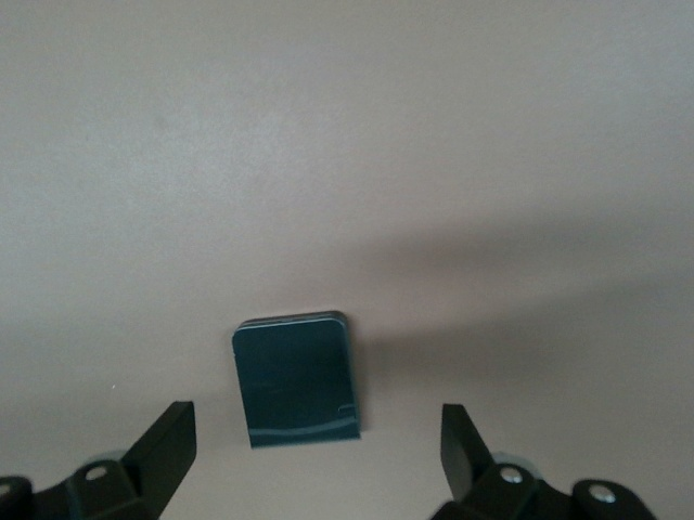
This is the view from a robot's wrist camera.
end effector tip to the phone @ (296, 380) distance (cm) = 10.0
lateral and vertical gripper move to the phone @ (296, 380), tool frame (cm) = left by 2.1 and down by 2.5
